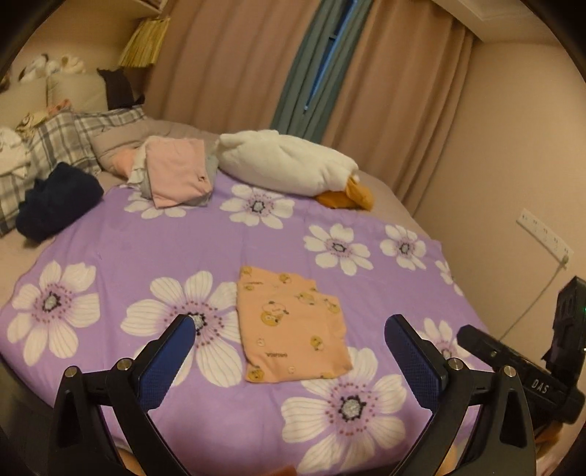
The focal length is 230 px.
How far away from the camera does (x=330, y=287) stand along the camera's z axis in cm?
53.8

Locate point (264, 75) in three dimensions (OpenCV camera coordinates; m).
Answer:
(-0.188, -1.153, 1.138)

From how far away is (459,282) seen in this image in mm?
1106

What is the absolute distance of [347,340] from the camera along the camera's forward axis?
0.409 meters

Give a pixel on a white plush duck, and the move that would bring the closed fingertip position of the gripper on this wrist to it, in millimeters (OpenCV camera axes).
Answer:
(286, 164), offset (-24, -325, 589)

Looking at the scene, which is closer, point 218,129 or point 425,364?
point 425,364

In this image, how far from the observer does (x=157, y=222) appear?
53.4 cm

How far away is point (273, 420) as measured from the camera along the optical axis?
0.803 ft

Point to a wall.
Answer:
[513,164]

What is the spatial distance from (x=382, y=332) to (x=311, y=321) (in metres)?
0.185

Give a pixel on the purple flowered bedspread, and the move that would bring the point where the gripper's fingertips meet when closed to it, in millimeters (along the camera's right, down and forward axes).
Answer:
(146, 249), offset (-337, -39, 308)

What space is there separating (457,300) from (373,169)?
3.675ft

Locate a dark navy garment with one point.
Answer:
(55, 201)

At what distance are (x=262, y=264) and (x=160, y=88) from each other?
62.86 inches

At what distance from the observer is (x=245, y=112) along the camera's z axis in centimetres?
128.4

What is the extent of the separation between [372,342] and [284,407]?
238mm

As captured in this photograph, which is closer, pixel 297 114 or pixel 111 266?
pixel 111 266

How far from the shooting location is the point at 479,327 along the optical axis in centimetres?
55.6

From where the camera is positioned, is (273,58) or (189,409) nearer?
(189,409)

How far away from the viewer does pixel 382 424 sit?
0.267 meters

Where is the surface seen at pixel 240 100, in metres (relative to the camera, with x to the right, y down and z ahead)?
(-0.351, -1.011, 1.237)
